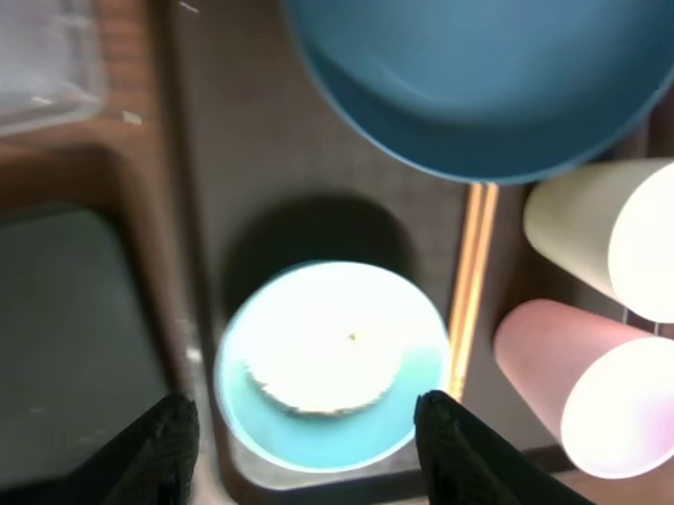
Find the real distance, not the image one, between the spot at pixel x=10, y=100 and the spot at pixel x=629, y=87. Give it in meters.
Close to 0.301 meters.

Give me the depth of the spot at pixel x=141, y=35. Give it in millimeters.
218 millimeters or so.

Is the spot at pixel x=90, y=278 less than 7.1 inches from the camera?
no

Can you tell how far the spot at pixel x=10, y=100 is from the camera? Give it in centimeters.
Maybe 21.1 centimeters.

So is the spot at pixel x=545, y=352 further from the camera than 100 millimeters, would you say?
yes

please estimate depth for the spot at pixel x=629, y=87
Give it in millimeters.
The spot at pixel x=629, y=87 sits about 228 millimeters away.

